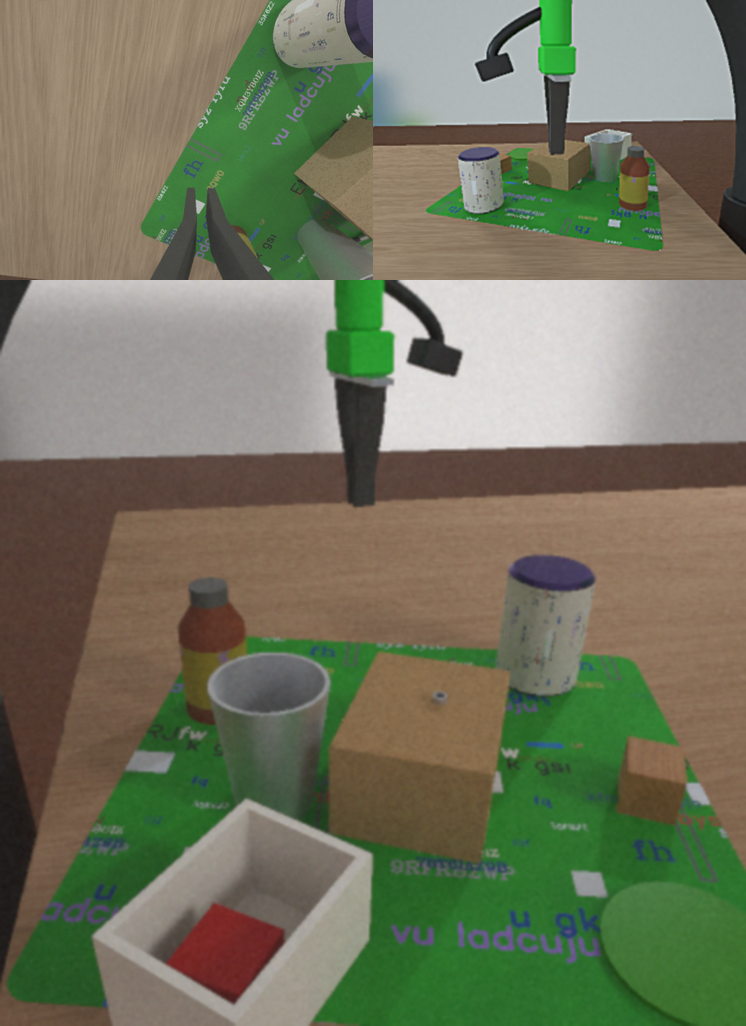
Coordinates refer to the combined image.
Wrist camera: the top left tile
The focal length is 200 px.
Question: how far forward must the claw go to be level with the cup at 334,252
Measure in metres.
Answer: 0.088

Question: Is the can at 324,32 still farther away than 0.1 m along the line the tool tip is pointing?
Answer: nope

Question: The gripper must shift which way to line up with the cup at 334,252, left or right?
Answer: right

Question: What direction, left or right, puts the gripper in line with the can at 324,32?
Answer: right

